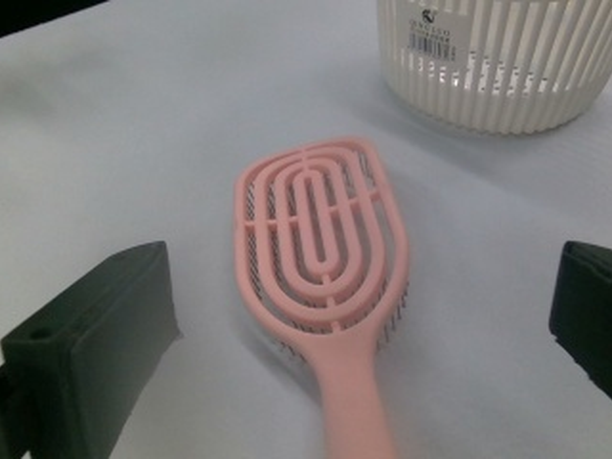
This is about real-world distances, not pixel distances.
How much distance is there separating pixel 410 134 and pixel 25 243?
0.242 meters

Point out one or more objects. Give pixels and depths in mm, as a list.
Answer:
- hairbrush [322,238]: 178 mm

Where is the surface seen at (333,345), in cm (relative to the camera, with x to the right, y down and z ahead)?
(1.0, 4.3, 15.4)

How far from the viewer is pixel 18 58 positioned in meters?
0.429

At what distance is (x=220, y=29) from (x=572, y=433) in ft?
1.357

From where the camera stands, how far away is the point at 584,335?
0.078 metres

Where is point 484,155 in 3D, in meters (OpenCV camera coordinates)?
(0.106, -0.044, 0.241)

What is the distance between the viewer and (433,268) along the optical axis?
0.652ft

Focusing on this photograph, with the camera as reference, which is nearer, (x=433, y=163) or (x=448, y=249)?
(x=448, y=249)

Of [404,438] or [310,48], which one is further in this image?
[310,48]

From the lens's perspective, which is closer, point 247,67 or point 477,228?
point 477,228

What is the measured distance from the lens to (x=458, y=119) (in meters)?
0.253

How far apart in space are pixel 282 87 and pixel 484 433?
267 mm

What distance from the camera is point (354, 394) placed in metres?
0.142

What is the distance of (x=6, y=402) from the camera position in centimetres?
5.6

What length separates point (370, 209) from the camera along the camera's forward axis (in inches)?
6.95

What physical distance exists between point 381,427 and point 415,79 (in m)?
0.204

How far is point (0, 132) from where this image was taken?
0.338m
